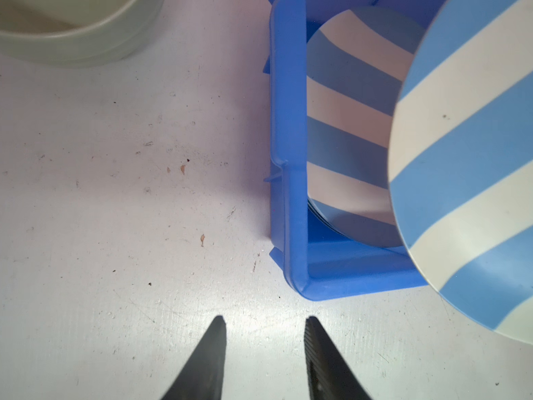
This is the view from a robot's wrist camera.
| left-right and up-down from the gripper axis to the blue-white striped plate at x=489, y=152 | right by 114 millimetres, up by 57 millimetres |
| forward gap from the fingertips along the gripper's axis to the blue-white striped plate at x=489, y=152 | 49 millimetres |
